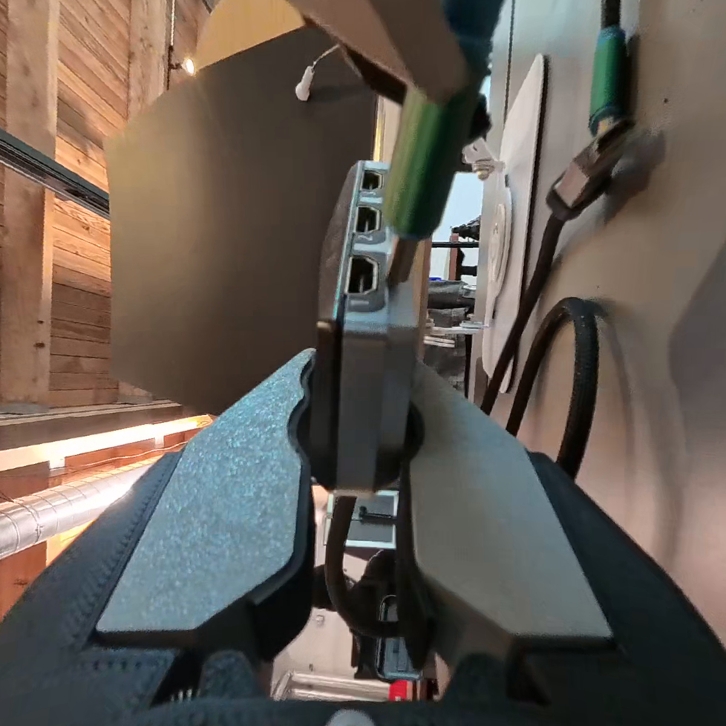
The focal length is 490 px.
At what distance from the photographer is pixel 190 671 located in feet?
0.195

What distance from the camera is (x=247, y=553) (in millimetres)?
72

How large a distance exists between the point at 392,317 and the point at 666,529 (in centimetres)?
10.1

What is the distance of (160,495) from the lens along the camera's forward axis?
0.082 meters

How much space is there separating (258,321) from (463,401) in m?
0.305

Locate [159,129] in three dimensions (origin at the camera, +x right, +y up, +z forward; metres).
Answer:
(-0.196, 0.217, 0.484)

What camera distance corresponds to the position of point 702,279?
0.403 ft

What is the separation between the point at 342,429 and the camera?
88mm

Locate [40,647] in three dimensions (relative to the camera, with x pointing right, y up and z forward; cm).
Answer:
(-4.1, -3.7, 5.8)

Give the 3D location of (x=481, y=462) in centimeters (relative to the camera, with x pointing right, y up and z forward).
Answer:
(2.2, -2.0, 9.1)

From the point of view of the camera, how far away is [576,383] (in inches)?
6.35

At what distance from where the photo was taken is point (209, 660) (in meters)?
0.059

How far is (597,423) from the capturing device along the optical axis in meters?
0.182

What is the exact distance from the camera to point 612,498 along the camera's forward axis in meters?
0.163
